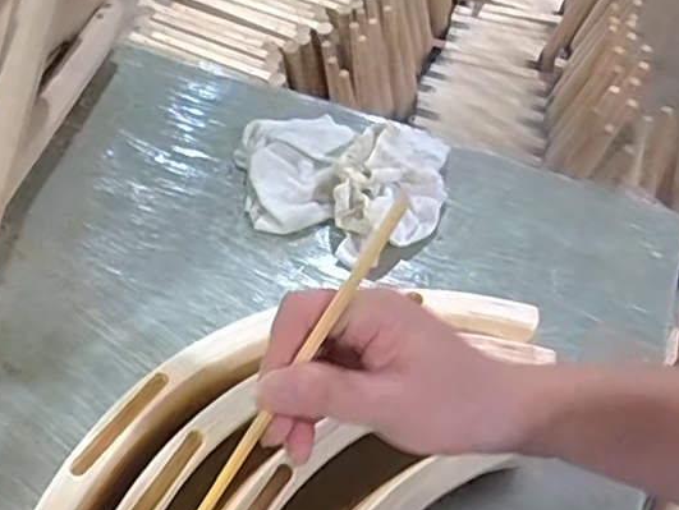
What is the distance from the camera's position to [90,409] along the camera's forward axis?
585 millimetres

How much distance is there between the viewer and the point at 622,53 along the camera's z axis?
1187mm

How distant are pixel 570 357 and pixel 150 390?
0.360 meters

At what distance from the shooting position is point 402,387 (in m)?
0.298

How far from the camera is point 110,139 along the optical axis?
79.4 cm

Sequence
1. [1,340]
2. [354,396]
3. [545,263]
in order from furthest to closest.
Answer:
[545,263]
[1,340]
[354,396]

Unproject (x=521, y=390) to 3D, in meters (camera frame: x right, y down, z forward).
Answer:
(0.076, 0.057, 0.311)

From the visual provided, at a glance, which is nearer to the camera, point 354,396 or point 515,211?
point 354,396

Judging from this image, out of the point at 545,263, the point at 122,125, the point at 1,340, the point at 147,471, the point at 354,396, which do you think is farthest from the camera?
the point at 122,125

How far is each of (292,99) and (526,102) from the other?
871 mm

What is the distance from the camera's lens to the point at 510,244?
72.8cm

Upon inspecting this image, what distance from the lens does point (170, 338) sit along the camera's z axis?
63.2cm

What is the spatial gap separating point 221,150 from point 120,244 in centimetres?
16.5

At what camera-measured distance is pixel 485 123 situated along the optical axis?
1.520 m

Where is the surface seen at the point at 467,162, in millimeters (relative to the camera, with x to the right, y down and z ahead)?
(140, -102, 798)

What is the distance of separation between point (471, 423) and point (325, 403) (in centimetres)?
6.1

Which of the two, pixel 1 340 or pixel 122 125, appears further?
pixel 122 125

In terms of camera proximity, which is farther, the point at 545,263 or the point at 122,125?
the point at 122,125

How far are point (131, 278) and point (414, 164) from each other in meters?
0.306

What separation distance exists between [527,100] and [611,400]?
1.342 meters

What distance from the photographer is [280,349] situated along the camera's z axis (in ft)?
1.015

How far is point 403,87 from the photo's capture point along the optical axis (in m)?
1.424

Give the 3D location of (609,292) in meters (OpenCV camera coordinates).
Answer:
(0.254, 0.034, 0.696)
